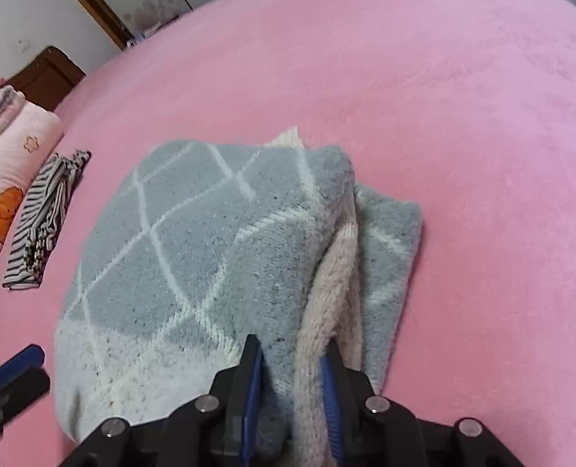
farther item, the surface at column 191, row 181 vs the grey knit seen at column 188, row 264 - The surface at column 191, row 181.
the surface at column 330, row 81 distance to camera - 30.1 centimeters.
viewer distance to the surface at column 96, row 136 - 62.6 centimeters.
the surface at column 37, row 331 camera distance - 32.1 centimeters.
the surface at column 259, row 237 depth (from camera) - 14.5 centimeters.
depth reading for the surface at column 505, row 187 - 16.4 centimeters.
